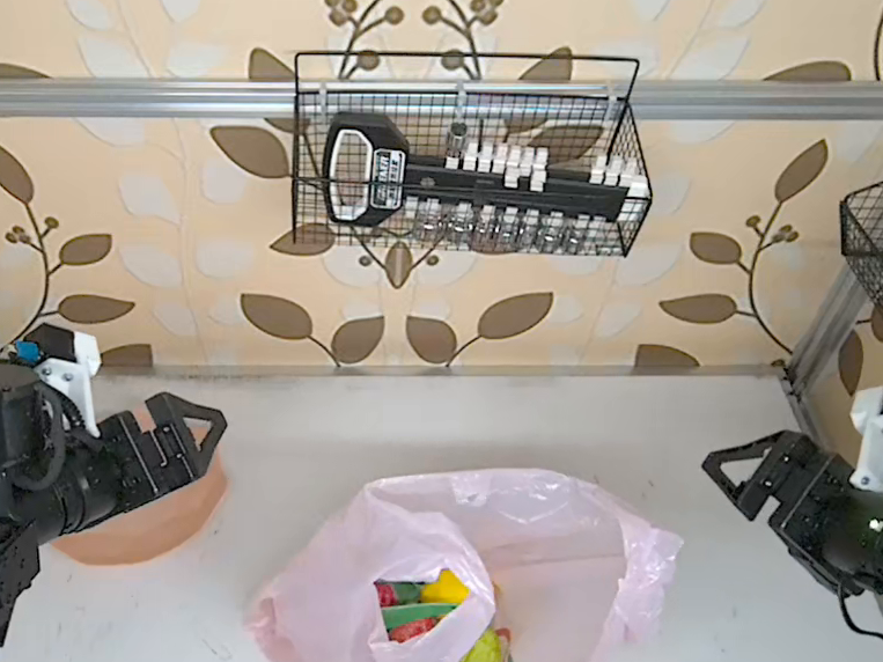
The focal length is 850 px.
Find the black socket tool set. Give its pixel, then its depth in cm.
(566, 207), 86.6 cm
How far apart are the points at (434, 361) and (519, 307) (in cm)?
15.1
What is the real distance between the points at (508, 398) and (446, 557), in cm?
63.4
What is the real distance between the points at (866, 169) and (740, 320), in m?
0.242
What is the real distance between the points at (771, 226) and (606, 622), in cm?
66.2
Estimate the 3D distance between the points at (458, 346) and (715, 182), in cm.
39.1
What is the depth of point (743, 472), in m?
1.115
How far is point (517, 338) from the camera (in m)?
1.216
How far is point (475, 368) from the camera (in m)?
1.250
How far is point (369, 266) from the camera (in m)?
1.128
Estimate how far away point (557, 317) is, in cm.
119.0
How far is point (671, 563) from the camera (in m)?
0.675
